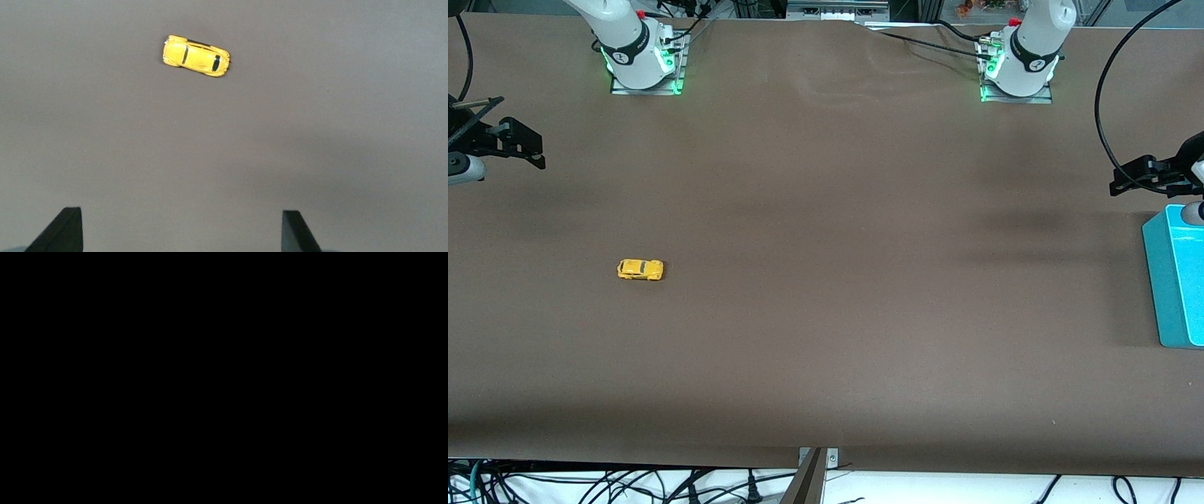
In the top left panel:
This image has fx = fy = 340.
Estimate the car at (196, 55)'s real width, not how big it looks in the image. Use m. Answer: 0.044
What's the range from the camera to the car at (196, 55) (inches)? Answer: 20.8
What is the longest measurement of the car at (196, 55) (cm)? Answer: 10.9
